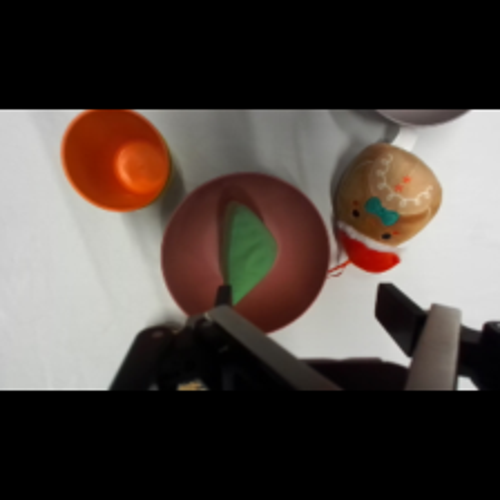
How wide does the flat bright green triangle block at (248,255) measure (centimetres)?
Approximately 6.2 cm.
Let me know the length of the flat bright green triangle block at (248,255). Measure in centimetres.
Approximately 9.7 cm.
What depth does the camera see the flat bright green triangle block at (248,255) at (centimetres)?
Approximately 31.2 cm.
